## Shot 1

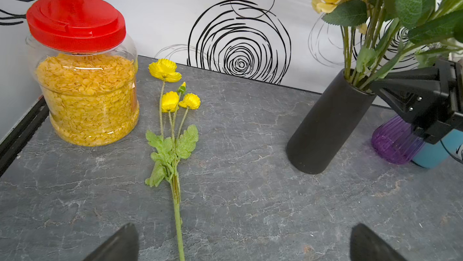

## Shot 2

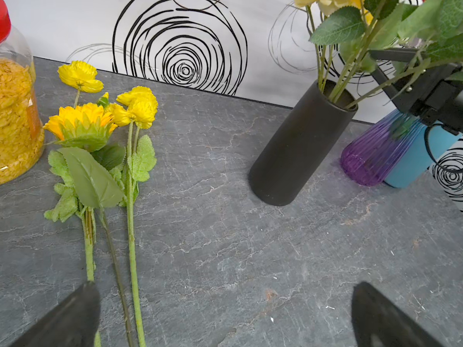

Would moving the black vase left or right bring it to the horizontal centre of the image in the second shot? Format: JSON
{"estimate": "left"}

